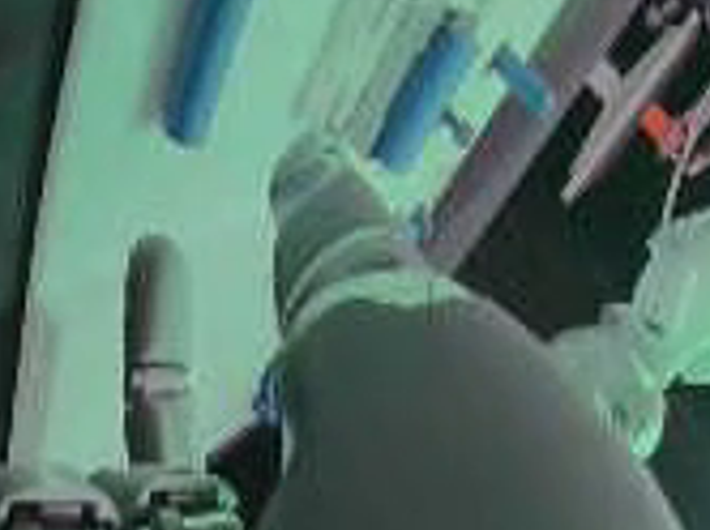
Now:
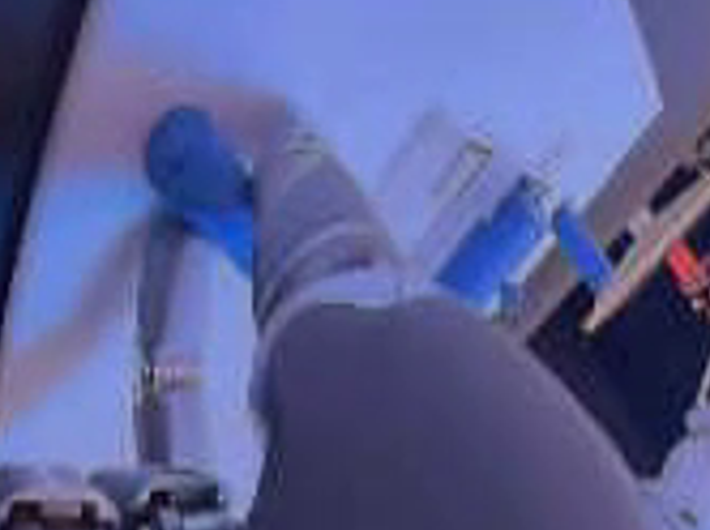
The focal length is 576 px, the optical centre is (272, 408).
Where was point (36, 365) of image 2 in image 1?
[75, 204]
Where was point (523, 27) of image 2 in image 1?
out of view
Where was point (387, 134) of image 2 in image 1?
out of view
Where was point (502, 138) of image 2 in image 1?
out of view
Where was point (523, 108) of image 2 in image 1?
out of view
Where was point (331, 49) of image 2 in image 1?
out of view
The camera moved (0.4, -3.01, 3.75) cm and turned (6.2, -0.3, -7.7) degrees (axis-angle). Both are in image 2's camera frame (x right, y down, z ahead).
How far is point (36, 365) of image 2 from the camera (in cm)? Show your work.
Match in image 1: (75, 204)
Lens distortion: too large to triangulate
Depth ≈ 12.9 cm
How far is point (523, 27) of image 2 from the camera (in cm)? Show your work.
Match in image 1: out of view, so can't triangulate
Depth ≈ 14.9 cm
